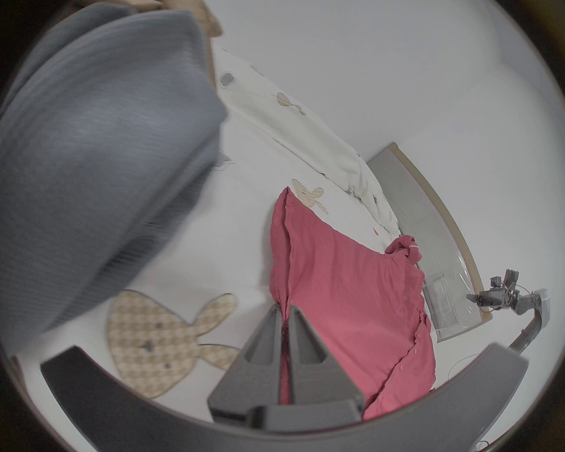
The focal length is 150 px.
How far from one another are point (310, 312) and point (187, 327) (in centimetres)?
8.8

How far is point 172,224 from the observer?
2.87 inches

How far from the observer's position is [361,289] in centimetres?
16.8

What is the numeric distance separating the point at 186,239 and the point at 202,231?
0.54 inches

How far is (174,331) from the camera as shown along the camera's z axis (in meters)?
0.061

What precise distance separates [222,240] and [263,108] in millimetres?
322

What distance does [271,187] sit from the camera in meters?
0.194

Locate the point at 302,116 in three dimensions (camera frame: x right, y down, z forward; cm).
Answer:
(5.0, -27.2, 32.6)

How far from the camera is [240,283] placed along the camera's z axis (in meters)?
0.102

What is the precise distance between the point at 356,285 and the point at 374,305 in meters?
0.045

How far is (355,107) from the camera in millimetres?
720

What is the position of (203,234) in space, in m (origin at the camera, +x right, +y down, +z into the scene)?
(-0.057, 0.006, 0.103)

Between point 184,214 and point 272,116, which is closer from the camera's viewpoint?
point 184,214

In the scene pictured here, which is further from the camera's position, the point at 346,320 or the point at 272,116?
the point at 272,116

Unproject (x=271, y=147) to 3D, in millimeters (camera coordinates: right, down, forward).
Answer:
(-21, -150, 268)

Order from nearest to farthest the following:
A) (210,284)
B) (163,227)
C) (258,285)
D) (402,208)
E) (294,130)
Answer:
1. (163,227)
2. (210,284)
3. (258,285)
4. (294,130)
5. (402,208)

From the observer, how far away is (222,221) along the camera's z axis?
11.9 centimetres

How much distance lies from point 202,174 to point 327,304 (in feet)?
0.453

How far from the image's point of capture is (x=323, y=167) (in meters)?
0.383

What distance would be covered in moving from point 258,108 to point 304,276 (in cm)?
34.6

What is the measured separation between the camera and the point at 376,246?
0.382 metres

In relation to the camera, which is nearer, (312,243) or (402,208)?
(312,243)

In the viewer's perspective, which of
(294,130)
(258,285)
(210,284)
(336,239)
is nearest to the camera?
(210,284)
